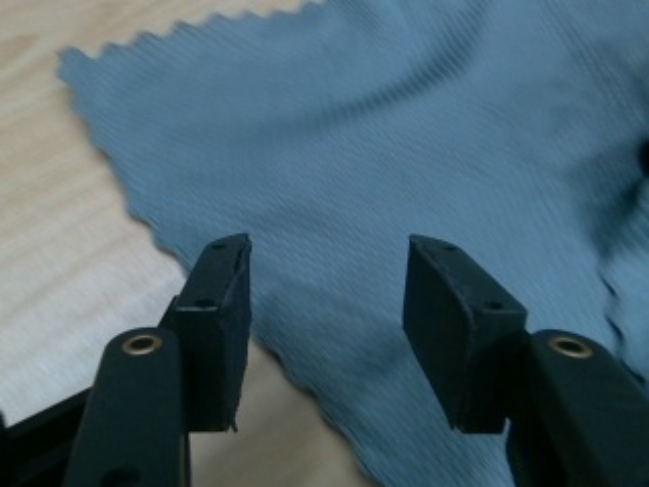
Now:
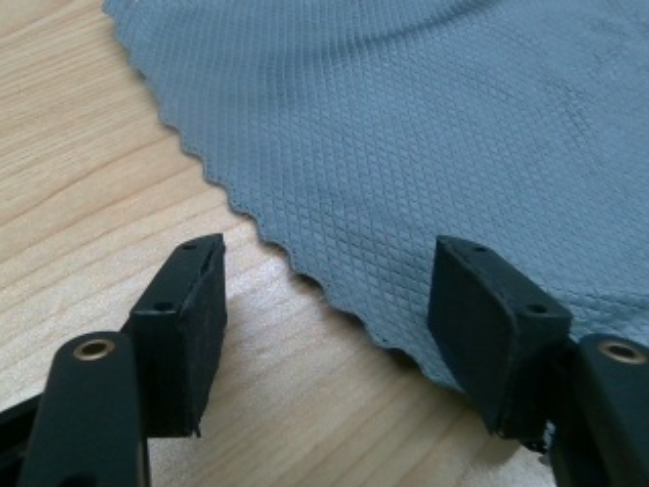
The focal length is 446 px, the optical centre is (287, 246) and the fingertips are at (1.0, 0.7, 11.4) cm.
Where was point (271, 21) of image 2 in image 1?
[240, 81]
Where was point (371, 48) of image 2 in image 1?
[346, 116]
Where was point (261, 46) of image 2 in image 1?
[230, 110]
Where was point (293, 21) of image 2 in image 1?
[264, 80]
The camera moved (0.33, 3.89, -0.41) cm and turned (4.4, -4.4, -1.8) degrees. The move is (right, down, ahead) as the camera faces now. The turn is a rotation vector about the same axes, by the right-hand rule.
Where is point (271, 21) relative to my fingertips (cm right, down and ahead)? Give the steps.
In image 1: (240, 81)
Lens distortion: small
Corrected for the turn = (240, 81) rotated by (-4.4, 4.4, 1.8) degrees = (280, 119)
Disparity in y = 119 - 21 = 98 px
Pixels from centre = 119 - 246 = -127 px
Depth = (focal length · move down - pixels from centre · move ahead) / disparity = (446 · 3.89 - (-127) · (-0.41)) / 98 = (1734.94 - 52.07) / 98 = 1682.87 / 98 = 17.2 cm
Right of the camera = (x - centre x) · depth / focal length = (271 - 287) · 17.2 / 446 = -0.6 cm
Down from the camera = (y - centre y) · depth / focal length = (21 - 246) · 17.2 / 446 = -8.7 cm
Offset = (right, down, depth) - fingertips = (-0.6, -8.7, 17.2) - (1.0, 0.7, 11.4) = (-1.6, -9.4, 5.8) cm
Between the fingers? no
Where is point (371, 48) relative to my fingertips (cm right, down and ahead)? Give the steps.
In image 1: (346, 116)
Lens distortion: small
Corrected for the turn = (346, 116) rotated by (-4.4, 4.4, 1.8) degrees = (383, 153)
Disparity in y = 153 - 48 = 105 px
Pixels from centre = 153 - 246 = -93 px
Depth = (focal length · move down - pixels from centre · move ahead) / disparity = (446 · 3.89 - (-93) · (-0.41)) / 105 = (1734.94 - 38.13) / 105 = 1696.81 / 105 = 16.2 cm
Right of the camera = (x - centre x) · depth / focal length = (371 - 287) · 16.2 / 446 = 3.1 cm
Down from the camera = (y - centre y) · depth / focal length = (48 - 246) · 16.2 / 446 = -7.2 cm
Offset = (right, down, depth) - fingertips = (3.1, -7.2, 16.2) - (1.0, 0.7, 11.4) = (2.1, -7.9, 4.8) cm
Between the fingers? no
